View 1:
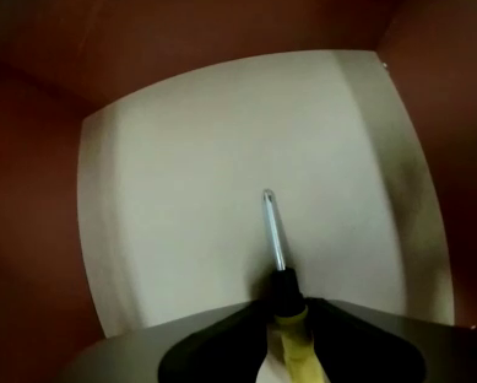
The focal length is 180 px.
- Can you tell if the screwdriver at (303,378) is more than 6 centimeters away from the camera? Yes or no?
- Yes.
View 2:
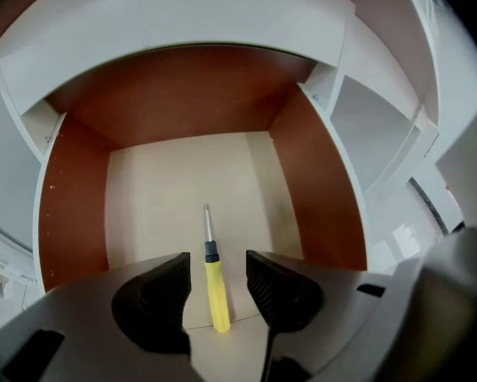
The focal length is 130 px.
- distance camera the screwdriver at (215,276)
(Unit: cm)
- 13.3 centimeters.
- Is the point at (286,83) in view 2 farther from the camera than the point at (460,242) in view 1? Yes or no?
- Yes.
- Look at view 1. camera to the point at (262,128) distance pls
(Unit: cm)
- 11.7 centimeters.
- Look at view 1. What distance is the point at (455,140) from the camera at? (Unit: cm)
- 6.3 centimeters.
